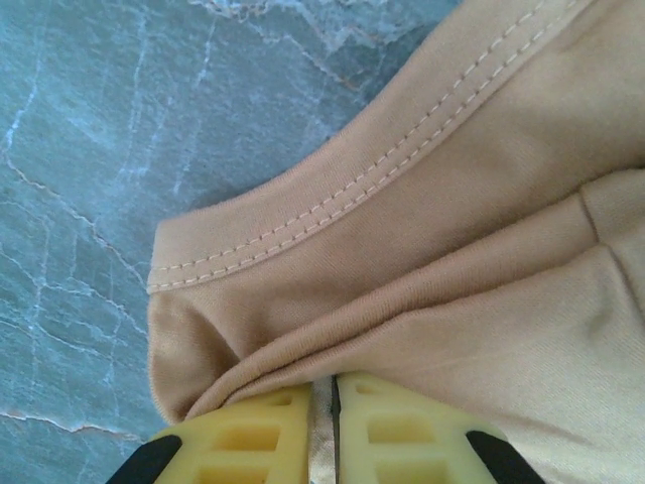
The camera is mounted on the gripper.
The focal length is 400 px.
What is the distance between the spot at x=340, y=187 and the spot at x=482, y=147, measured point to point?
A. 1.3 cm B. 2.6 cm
B. 2.6 cm
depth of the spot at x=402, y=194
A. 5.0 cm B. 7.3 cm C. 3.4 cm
B. 7.3 cm
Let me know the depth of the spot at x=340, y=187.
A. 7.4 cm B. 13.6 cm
A. 7.4 cm
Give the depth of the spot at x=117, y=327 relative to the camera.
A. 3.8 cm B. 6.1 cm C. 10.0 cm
C. 10.0 cm
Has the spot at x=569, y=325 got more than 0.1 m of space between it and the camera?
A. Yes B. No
B. No
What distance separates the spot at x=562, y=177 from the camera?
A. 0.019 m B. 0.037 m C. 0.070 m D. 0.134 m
C. 0.070 m
